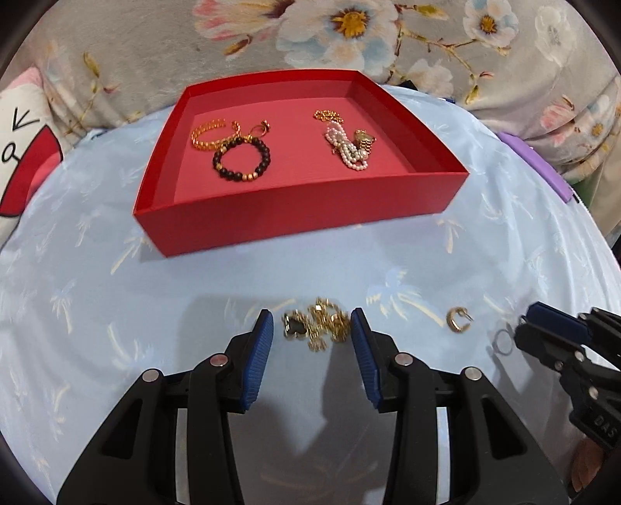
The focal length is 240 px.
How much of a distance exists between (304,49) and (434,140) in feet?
1.036

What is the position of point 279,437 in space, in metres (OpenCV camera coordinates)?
(-0.015, 0.089, 0.088)

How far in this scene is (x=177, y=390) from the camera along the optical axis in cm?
6.3

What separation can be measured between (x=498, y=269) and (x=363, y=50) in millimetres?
430

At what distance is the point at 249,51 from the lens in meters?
0.297

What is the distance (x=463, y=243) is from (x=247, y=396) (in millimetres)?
193

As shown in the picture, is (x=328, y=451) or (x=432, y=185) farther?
(x=432, y=185)

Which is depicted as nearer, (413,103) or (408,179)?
(408,179)

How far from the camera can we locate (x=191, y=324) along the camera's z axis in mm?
122

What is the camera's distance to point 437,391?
0.063 m

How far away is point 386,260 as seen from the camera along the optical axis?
0.159 m

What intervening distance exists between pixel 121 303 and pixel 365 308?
163mm

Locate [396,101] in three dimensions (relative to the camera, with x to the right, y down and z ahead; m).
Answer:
(0.096, -0.167, 0.215)

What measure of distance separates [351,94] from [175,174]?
0.276m

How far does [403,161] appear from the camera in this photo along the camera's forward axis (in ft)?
0.748

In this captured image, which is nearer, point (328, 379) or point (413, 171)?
point (328, 379)

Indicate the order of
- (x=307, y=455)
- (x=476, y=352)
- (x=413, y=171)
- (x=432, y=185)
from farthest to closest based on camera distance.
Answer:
(x=413, y=171)
(x=432, y=185)
(x=476, y=352)
(x=307, y=455)

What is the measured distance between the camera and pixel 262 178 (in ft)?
0.649

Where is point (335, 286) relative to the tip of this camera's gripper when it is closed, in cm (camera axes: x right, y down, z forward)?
(1.6, -1.4, 1.4)

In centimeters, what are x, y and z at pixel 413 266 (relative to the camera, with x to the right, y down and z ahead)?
(7.2, 1.0, 15.6)

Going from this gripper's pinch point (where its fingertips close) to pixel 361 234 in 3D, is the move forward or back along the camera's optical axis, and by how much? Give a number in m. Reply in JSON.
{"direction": "forward", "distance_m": 0.041}

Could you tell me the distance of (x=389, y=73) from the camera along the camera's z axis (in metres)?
0.374

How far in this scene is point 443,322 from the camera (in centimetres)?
13.0

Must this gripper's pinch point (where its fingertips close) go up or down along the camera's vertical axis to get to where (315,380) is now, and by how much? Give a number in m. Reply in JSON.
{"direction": "down", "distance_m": 0.030}

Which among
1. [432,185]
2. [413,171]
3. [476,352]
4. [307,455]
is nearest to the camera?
[307,455]

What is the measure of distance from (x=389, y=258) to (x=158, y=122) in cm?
38.8

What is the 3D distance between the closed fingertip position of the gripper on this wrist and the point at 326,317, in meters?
0.009
